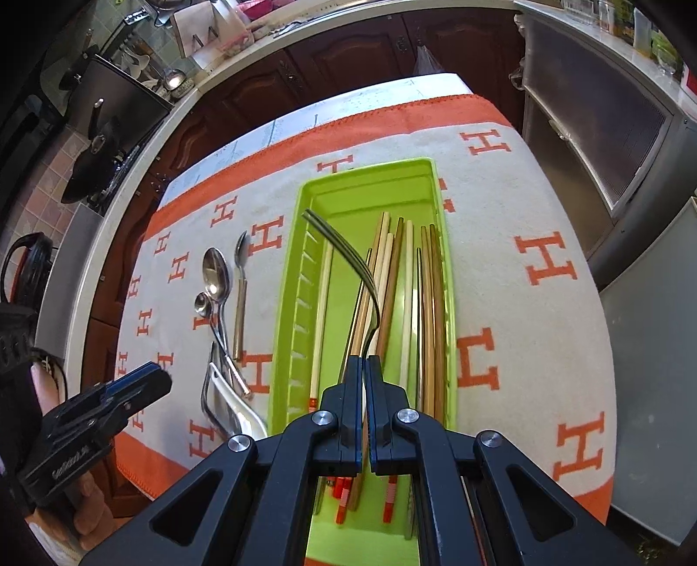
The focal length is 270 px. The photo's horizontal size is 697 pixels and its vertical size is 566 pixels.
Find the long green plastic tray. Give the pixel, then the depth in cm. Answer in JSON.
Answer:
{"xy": [287, 278], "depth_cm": 19.1}

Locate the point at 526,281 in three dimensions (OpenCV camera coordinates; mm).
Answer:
(128, -14, 177)

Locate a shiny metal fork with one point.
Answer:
(348,257)

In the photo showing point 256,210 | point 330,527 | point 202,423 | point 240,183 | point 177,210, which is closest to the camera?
point 330,527

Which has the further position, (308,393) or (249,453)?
(308,393)

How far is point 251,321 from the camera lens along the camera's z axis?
0.247 meters

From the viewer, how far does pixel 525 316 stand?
169 millimetres

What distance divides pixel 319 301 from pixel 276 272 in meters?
0.067

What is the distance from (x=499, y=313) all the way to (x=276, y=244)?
22.2 cm

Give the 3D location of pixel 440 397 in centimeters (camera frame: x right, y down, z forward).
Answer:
(5.3, 6.5, 16.4)

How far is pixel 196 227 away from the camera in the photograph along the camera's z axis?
1.137 feet

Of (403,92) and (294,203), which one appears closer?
(294,203)

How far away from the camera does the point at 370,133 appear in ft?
0.945

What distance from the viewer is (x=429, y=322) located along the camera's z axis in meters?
0.184

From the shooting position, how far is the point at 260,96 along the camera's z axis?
68.0cm

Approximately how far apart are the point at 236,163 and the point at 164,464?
0.469 metres

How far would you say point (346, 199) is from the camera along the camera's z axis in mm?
233

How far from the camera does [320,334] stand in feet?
0.692

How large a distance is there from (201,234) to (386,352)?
1.037ft
